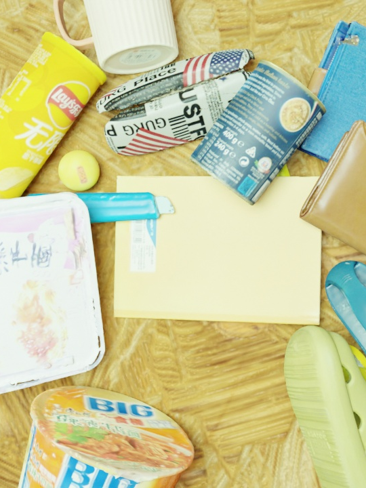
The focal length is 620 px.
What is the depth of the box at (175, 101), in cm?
61.2
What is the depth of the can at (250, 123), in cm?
56.6
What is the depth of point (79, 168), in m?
0.60
